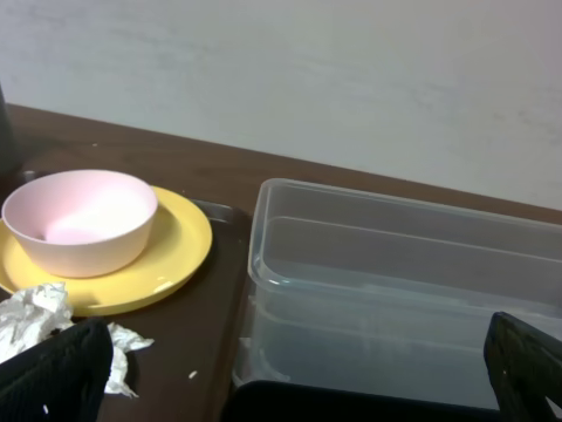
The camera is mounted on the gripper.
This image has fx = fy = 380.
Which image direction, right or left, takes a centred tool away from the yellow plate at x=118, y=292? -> Right
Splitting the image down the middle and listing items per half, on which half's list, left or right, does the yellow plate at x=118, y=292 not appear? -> Right
